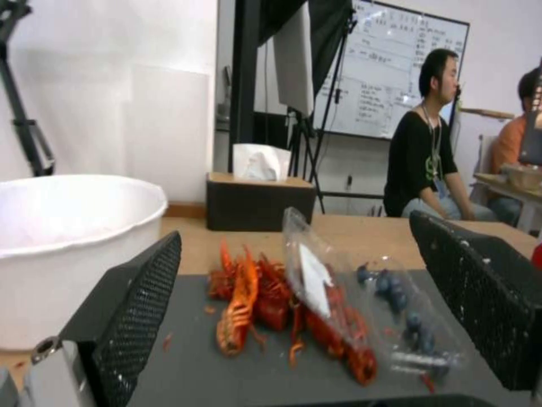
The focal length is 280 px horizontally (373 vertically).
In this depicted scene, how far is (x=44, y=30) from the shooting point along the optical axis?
0.52 m

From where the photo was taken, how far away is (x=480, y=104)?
275.1 cm

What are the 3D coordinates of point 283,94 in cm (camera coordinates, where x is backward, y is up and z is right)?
(-144.1, 43.6, 6.7)

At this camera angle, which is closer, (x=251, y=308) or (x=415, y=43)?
(x=251, y=308)

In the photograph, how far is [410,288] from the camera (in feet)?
1.35

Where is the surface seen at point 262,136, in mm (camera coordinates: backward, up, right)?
(-2583, 486, -81)

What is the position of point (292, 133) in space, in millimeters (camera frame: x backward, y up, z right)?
(-2042, 403, 162)

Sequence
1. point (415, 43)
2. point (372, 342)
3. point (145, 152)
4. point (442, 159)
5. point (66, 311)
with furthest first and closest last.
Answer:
point (415, 43)
point (442, 159)
point (145, 152)
point (372, 342)
point (66, 311)

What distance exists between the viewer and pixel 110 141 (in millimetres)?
574

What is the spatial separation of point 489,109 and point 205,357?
349.3 cm

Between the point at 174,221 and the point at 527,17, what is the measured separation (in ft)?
12.01

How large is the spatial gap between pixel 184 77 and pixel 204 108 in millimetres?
59

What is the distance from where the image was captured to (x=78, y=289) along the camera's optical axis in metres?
0.25

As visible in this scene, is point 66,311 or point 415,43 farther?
point 415,43

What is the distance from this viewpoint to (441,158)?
1.70 metres

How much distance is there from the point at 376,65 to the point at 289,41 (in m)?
1.52

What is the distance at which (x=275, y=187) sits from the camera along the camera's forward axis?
552 mm

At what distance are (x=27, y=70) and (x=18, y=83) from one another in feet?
0.09

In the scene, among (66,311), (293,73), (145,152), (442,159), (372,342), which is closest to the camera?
(66,311)

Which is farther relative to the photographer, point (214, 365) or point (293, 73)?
point (293, 73)

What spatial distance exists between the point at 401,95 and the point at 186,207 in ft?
8.22

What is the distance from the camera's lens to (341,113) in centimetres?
246.4

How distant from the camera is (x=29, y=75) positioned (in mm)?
524
